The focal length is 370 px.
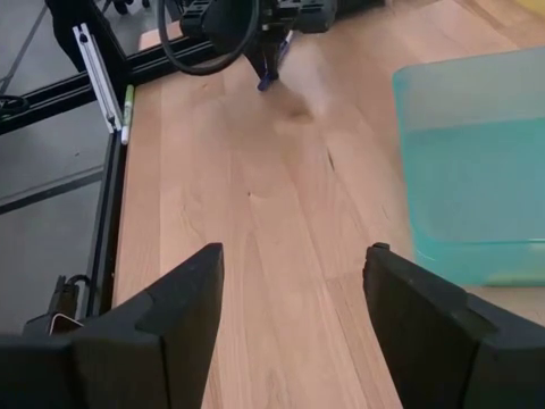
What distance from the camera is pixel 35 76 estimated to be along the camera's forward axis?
2551 mm

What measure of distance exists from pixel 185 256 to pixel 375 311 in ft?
0.89

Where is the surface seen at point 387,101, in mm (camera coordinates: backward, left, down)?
(-407, -126, -113)

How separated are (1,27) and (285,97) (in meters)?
4.09

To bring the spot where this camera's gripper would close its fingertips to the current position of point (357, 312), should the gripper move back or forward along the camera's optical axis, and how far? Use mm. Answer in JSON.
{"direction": "forward", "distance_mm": 161}

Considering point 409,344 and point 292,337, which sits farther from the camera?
point 292,337

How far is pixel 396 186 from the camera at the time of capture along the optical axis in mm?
331

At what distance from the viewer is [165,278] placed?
3.11 inches

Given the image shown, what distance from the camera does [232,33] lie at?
383mm

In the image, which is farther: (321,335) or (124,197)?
(124,197)

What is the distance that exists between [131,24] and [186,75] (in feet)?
9.10

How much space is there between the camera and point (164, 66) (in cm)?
56.8

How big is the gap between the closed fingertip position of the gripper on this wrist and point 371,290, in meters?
0.02

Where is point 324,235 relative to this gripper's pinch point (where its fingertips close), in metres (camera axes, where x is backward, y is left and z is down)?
(-0.209, -0.037, 0.009)

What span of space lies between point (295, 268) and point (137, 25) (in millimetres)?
3049

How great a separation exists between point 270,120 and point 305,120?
43 mm

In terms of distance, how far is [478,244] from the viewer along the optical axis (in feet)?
0.71

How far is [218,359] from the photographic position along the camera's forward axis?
27.4 cm

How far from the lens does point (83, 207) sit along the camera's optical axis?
66.09 inches

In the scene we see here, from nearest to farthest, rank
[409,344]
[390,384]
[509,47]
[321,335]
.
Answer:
[409,344]
[390,384]
[321,335]
[509,47]

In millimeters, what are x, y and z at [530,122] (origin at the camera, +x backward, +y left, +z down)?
(-341, -236, -75)

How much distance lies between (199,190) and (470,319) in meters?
0.35

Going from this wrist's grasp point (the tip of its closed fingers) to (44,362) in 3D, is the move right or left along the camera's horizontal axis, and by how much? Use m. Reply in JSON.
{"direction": "left", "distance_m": 0.029}

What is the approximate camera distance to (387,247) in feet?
0.97

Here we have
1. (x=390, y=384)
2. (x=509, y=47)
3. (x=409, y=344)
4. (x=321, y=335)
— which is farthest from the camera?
(x=509, y=47)

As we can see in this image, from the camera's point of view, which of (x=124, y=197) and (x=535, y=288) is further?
(x=124, y=197)

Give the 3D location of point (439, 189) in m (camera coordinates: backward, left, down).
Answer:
(-0.320, -0.144, -0.013)
